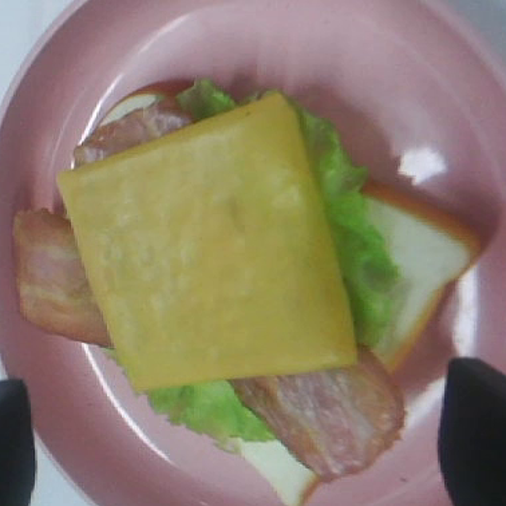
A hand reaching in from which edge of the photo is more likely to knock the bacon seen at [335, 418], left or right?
Right
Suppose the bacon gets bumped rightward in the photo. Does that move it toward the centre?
No
